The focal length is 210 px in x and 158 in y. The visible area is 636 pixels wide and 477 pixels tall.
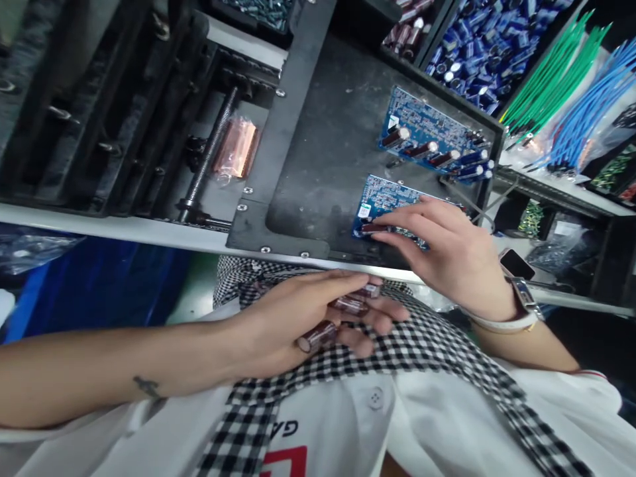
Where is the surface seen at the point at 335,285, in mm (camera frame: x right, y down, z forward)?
(13, 47, 155)

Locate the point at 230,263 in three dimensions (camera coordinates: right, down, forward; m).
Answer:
(-0.169, 0.064, 0.423)

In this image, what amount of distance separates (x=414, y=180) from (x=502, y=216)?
486 mm

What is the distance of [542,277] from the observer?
2.031 ft

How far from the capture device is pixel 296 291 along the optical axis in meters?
0.142

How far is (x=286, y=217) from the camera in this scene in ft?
0.643

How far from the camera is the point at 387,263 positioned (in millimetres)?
232

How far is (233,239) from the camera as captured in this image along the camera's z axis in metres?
0.144

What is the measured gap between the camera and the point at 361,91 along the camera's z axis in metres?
0.209

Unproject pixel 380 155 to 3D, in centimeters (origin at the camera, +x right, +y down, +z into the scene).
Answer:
(7.0, -12.1, 22.4)

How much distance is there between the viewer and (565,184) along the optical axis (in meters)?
0.421

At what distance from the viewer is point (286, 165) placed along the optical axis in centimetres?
19.4

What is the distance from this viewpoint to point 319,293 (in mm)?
144

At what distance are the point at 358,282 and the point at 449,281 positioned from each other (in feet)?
0.232
